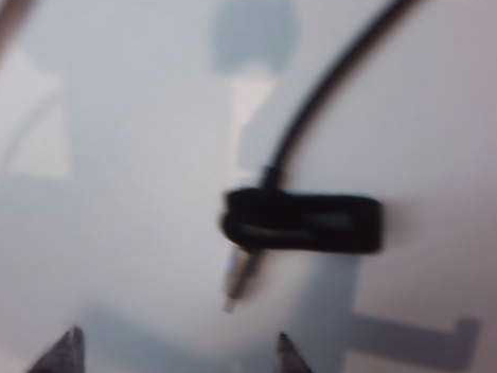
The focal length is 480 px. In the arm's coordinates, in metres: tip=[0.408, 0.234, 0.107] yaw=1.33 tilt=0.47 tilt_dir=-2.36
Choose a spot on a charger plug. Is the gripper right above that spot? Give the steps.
Charger plug: at (238, 283)
Where the gripper would land: (264, 233)
Offset right in the image ≈ -0.011 m
Offset up in the image ≈ -0.024 m
Image right, in the arm's axes = (cos(yaw), sin(yaw)) = (cos(1.33), sin(1.33)) = (0.238, 0.971)
Image up, in the arm's axes = (-sin(yaw), cos(yaw)) = (-0.971, 0.238)
Move = offset right * image right + offset up * image up = -0.011 * (0.238, 0.971) + (-0.024) * (-0.971, 0.238) = (0.021, -0.016) m
Target = tip + move = (0.408, 0.234) + (0.021, -0.016) = (0.429, 0.218) m
Length of the move = sqrt(0.021^2 + (-0.016)^2) = 0.026 m
Lined up (within 0.02 m)? 0.026 >= 0.02, so no
